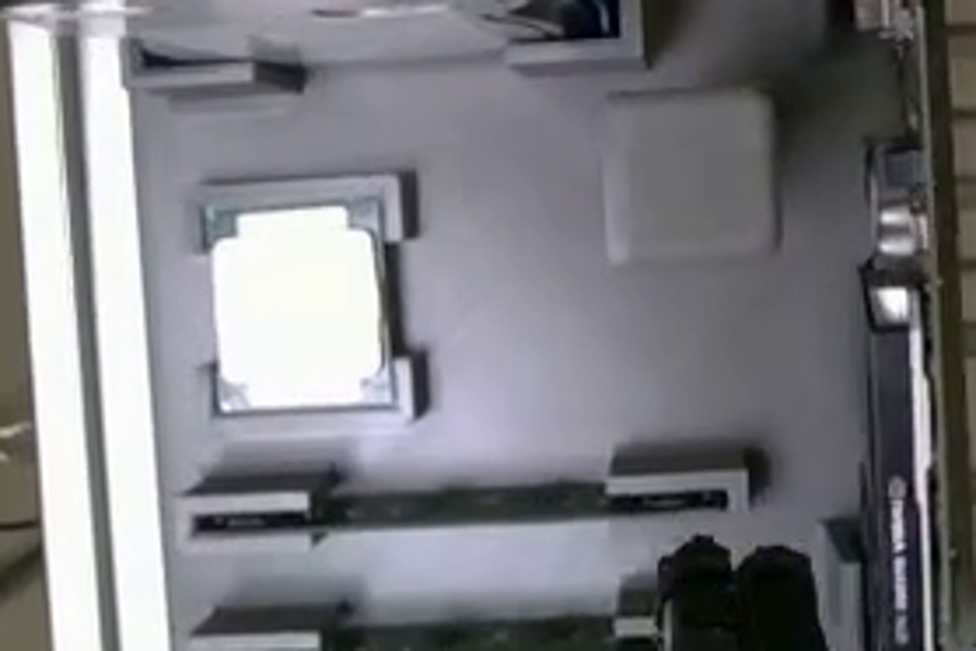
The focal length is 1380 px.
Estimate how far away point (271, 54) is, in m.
0.319
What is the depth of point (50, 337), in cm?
37.7
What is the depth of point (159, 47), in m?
0.292
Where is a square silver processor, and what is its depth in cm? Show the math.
Pixel: (299, 250)
Edge pixels: (302, 179), (315, 410)
Span in pixels = √((315 - 302)² + (410 - 179)²) = 231 px
Actual span ≈ 5.9 cm
Distance = focal length × actual span / span in pixels = 1380 × 5.9 / 231 = 35.2 cm
